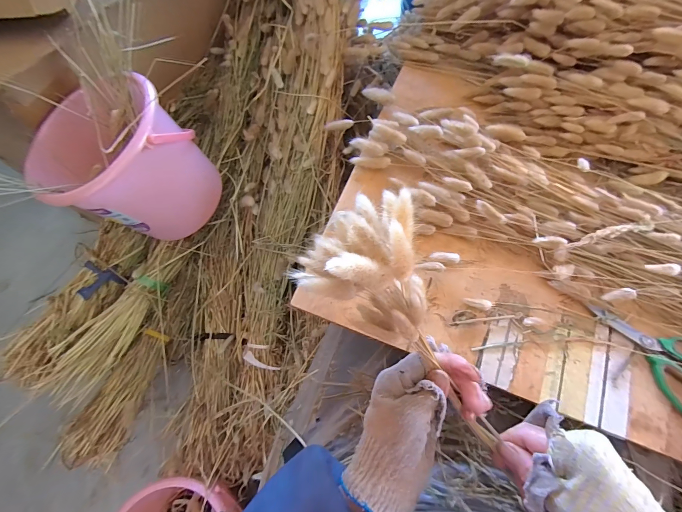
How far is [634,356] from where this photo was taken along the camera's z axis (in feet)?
1.156

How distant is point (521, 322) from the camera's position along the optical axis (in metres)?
0.369

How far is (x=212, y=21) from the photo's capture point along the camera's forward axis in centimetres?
67.9

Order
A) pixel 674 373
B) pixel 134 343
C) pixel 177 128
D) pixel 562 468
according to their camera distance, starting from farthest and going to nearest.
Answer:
pixel 134 343, pixel 177 128, pixel 674 373, pixel 562 468

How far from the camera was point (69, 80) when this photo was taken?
1.630 ft

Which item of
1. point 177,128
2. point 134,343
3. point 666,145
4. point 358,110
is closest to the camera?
point 666,145

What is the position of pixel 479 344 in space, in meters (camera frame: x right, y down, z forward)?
(0.158, 0.100, 0.368)

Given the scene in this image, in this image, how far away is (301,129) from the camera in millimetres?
595

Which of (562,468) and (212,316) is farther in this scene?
(212,316)

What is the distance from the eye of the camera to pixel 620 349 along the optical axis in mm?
353

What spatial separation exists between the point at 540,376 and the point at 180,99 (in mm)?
790

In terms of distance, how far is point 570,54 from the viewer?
0.442 metres

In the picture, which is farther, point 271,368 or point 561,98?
point 271,368

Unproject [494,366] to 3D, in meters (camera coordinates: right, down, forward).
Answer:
(0.169, 0.122, 0.357)

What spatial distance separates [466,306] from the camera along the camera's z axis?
385 millimetres

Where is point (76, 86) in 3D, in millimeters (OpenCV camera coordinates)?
(-415, -267, 508)

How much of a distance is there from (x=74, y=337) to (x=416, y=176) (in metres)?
0.665

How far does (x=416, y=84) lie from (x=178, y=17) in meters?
0.472

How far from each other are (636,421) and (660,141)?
334 millimetres

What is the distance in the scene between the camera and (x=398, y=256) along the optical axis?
22.1 cm

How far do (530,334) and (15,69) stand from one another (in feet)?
2.348

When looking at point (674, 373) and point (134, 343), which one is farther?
point (134, 343)

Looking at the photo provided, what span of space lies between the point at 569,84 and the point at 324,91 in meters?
0.377
